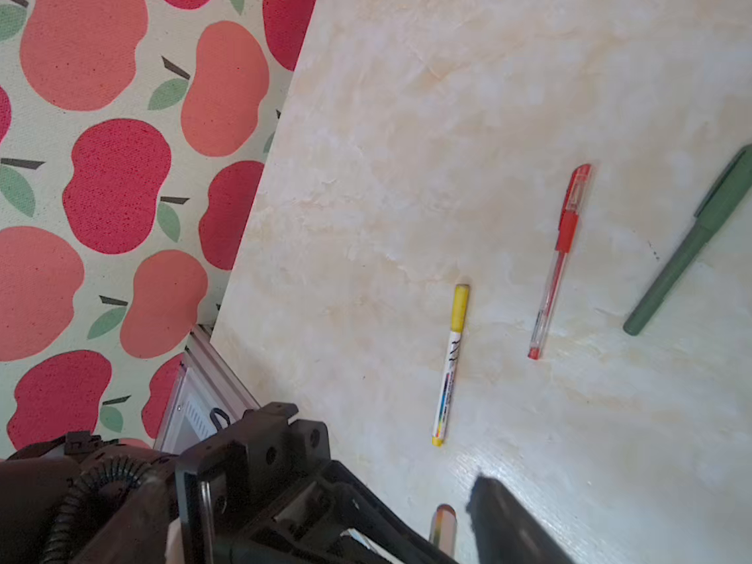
Find the left/right offset of the dark green pen at pixel [733, 184] relative to the tips of the gripper.
Options: 10.5 inches to the left | 10.5 inches to the right

10.5 inches to the right

Say how far the tool tip is from the red pen at pixel [570, 214].
Options: 7.4 inches | 13.5 inches

13.5 inches

Would a move to the left bring the gripper in line with the yellow-ended white pen at pixel [464, 289]?
Options: No | Yes

No

